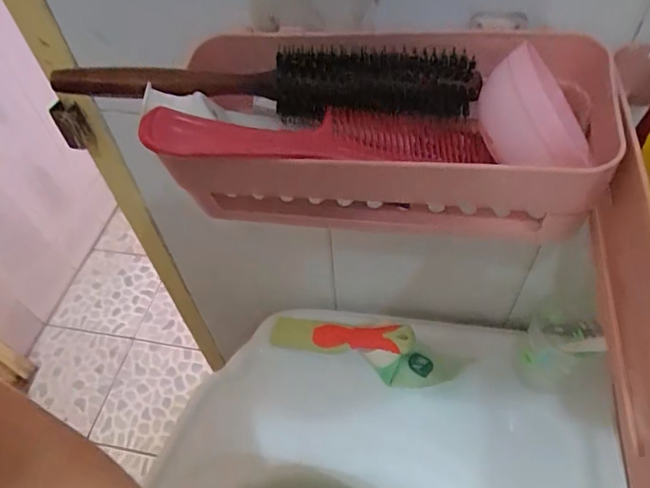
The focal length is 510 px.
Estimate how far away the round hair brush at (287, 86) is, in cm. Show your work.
Opposite edges: (49, 83), (483, 83)
Physical size parallel to the image plane ≈ 26.7 cm
Size in the image = 483 − 49 = 434 px
Distance from the camera = focal length × physical size / size in the image = 510 × 26.7 / 434 = 31.4 cm
